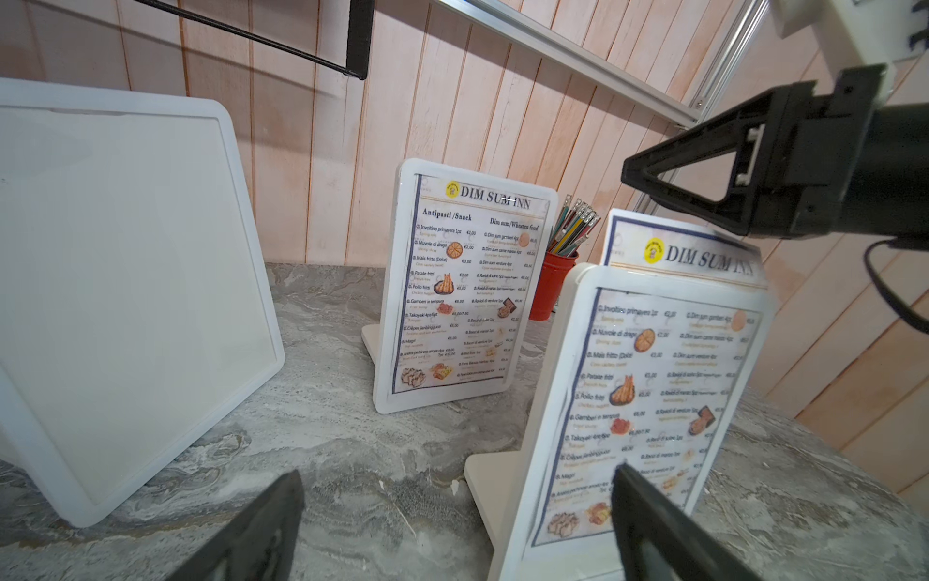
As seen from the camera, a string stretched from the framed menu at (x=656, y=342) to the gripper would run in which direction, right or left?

left

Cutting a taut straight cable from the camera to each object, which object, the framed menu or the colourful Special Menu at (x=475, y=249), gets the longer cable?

the colourful Special Menu

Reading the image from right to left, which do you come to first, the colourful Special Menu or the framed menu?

the framed menu

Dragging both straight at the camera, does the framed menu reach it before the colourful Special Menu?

yes

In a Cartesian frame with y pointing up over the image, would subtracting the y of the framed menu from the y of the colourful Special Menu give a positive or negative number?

positive

